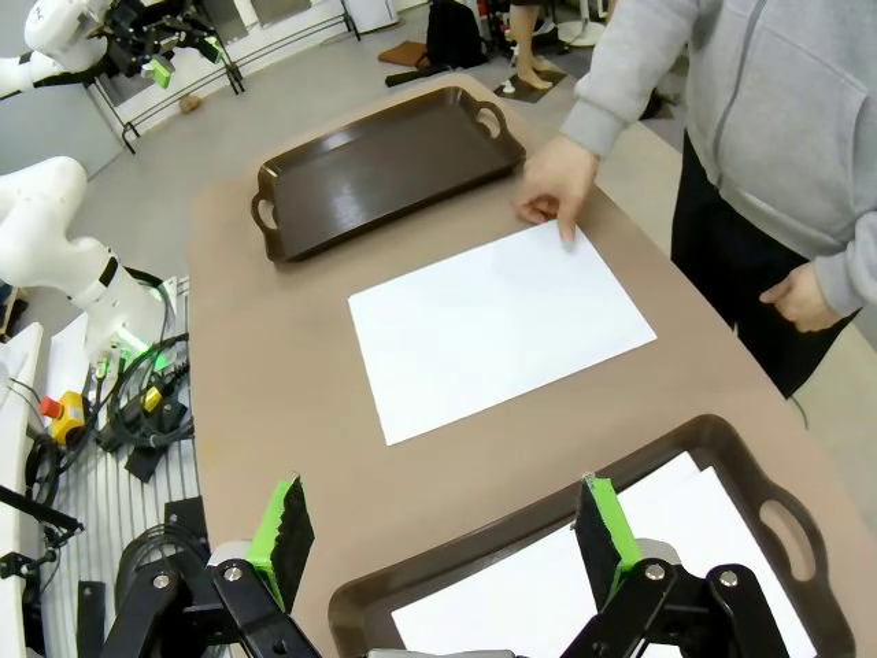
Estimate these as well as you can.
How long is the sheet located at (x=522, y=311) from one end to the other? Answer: 11.7 inches
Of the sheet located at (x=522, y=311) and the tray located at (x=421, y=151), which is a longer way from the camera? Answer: the tray
